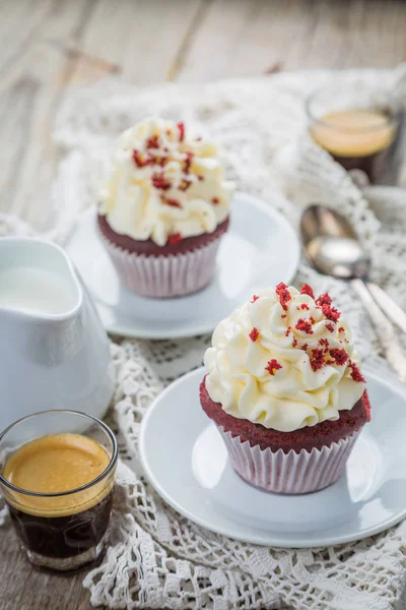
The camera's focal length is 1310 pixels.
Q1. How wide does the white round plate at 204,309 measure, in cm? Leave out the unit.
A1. 12.1

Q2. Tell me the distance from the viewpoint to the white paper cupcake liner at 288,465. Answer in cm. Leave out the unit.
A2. 59.7

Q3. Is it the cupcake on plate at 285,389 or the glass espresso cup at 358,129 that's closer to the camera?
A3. cupcake on plate

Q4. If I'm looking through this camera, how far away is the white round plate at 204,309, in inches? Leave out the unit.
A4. 28.6

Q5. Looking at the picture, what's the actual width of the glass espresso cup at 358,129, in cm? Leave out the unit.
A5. 5.3

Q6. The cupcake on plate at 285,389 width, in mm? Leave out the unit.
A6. 75

